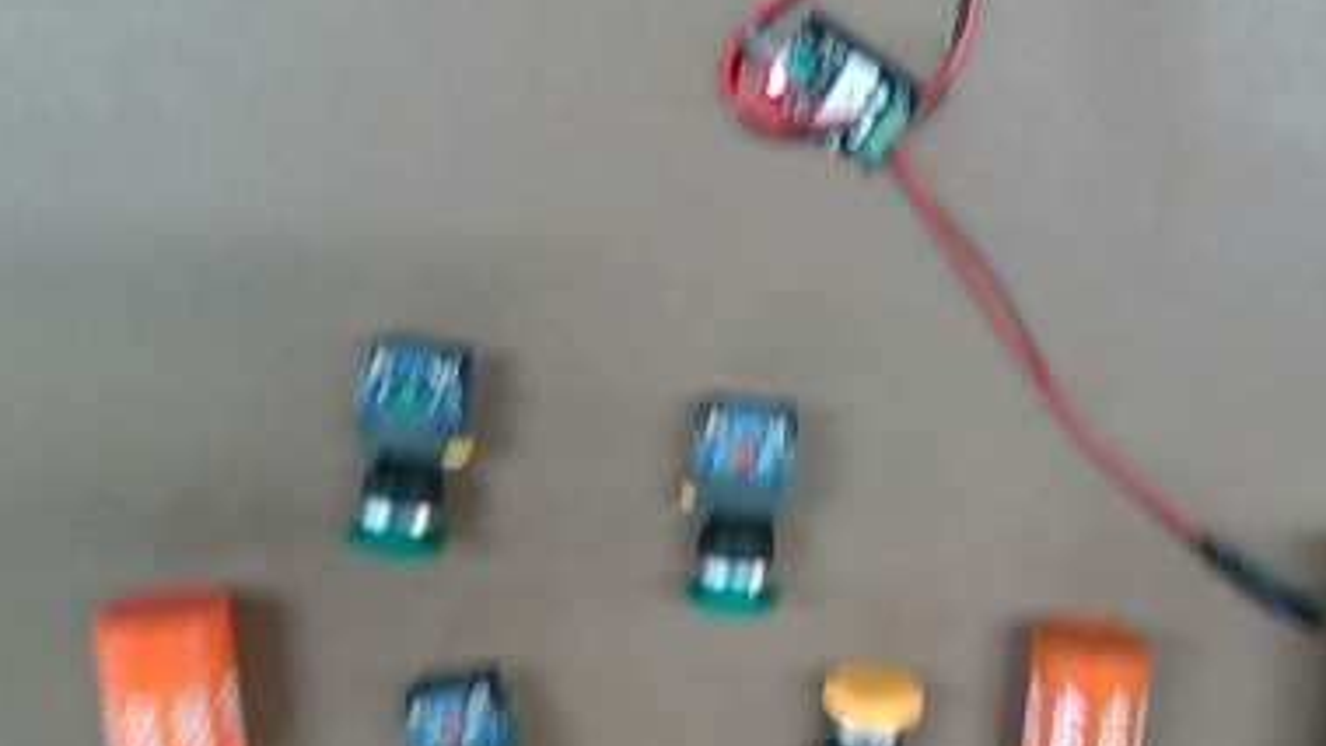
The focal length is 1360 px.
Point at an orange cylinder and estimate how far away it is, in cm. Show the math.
Pixel: (1086, 667)
Opposite edges: (1023, 728), (1141, 741)
Size in pixels = √((1141 − 1023)² + (741 − 728)²) = 119 px
True size ≈ 4.4 cm
Distance from the camera = focal length × true size / size in pixels = 1360 × 4.4 / 119 = 50.3 cm
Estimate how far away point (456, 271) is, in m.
0.50
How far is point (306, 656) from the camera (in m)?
0.54
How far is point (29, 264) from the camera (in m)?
0.50
